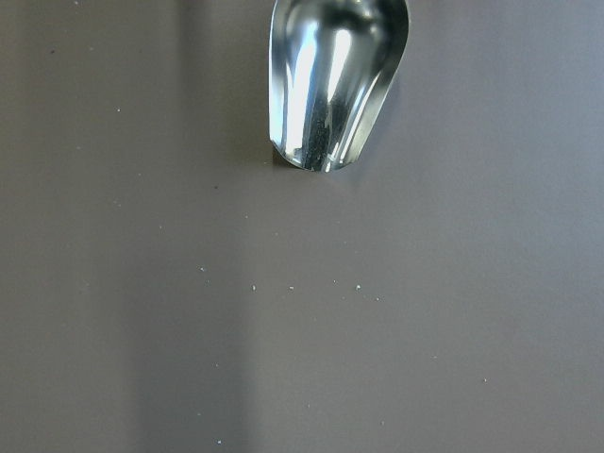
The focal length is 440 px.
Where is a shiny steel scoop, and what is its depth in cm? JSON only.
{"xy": [336, 85], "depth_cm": 32.0}
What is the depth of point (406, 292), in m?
0.34
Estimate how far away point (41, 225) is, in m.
0.34
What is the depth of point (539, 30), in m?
0.34
